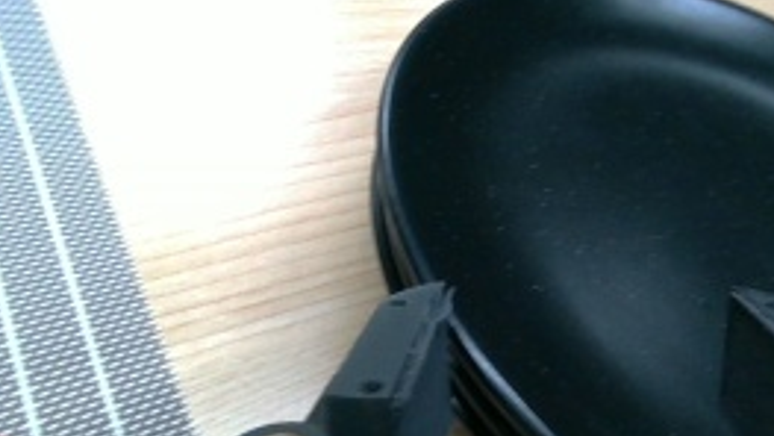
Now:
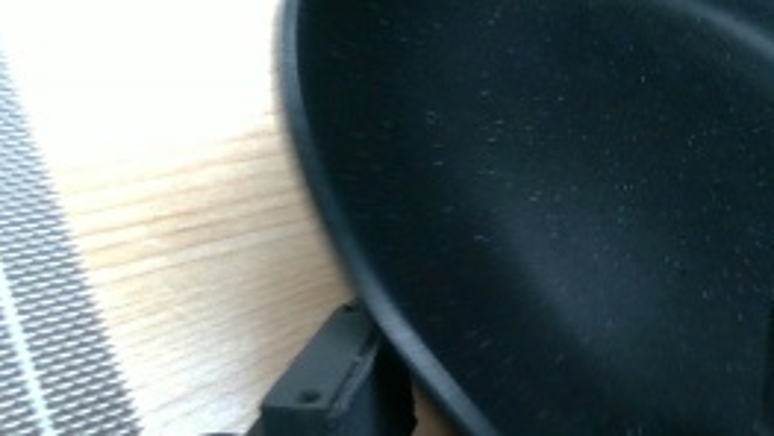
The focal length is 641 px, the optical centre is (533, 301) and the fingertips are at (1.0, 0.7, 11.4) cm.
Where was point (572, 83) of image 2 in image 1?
[607, 151]
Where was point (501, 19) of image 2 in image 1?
[546, 101]
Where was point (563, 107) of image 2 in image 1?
[600, 172]
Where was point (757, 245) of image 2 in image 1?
out of view
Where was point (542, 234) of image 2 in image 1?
[586, 281]
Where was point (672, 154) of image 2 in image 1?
[697, 205]
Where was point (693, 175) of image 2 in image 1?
[715, 222]
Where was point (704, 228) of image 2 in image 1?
[726, 267]
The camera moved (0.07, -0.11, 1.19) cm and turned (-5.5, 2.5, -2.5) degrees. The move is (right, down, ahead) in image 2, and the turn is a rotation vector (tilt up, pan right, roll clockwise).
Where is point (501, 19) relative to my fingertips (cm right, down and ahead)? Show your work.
In image 1: (546, 101)
Lens distortion: too large to triangulate
Estimated depth ≈ 15.8 cm
Right of the camera = (x - centre x) * depth / focal length = (501 - 533) * 15.8 / 641 = -0.8 cm
Down from the camera = (y - centre y) * depth / focal length = (19 - 301) * 15.8 / 641 = -7.0 cm
From the fingertips = (right, down, depth) - fingertips = (-0.8, -7.0, 15.8) - (1.0, 0.7, 11.4) = (-1.8, -7.7, 4.4) cm
Is that point where the fingertips would close? no
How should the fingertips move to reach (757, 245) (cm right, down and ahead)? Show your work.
In image 1: out of view, so can't triangulate
Estimated depth ≈ 16.8 cm
Right of the camera = (x - centre x) * depth / focal length = (757 - 533) * 16.8 / 641 = 5.9 cm
Down from the camera = (y - centre y) * depth / focal length = (245 - 301) * 16.8 / 641 = -1.5 cm
From the fingertips = (right, down, depth) - fingertips = (5.9, -1.5, 16.8) - (1.0, 0.7, 11.4) = (4.9, -2.2, 5.4) cm
Is that point where the fingertips would close? no
